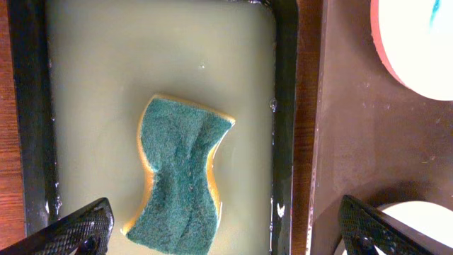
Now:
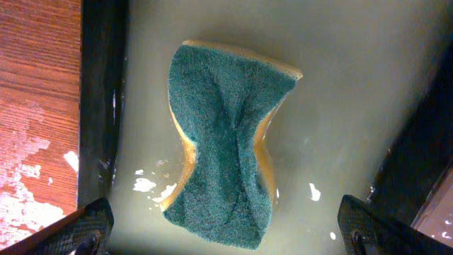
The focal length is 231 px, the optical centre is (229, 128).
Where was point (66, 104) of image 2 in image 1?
[5, 180]
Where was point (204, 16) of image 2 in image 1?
[122, 82]
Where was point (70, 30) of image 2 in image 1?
[3, 115]
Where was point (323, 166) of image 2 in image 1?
[240, 168]
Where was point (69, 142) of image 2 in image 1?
[11, 217]
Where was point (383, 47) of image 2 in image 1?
[250, 78]
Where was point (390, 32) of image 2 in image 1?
[250, 69]
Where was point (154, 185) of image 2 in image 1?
hidden
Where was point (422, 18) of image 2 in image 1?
[265, 58]
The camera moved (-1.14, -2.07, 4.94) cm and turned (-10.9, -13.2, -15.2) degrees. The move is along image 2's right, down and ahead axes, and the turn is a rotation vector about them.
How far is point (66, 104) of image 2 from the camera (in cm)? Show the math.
In image 1: (5, 180)
Lens distortion: small
With the camera's turn undone = (5, 180) rotated by (10.9, 13.2, 15.2) degrees = (91, 87)
Shift in x = 91 − 66 = 25 px
Pixels from centre = 91 − 229 = -138 px
Depth = (focal length × move right − pixels from centre × move ahead) ÷ shift = (231 × (-1.14) − (-138) × 4.94) ÷ 25 = (-263.34 − (-681.72)) ÷ 25 = 418.38 ÷ 25 = 16.7 cm
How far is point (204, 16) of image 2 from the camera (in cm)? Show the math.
In image 1: (122, 82)
Lens distortion: small
With the camera's turn undone = (122, 82) rotated by (10.9, 13.2, 15.2) degrees = (197, 19)
Shift in x = 197 − 204 = -7 px, too small to triangulate
Depth by eye ≈ 14.1 cm
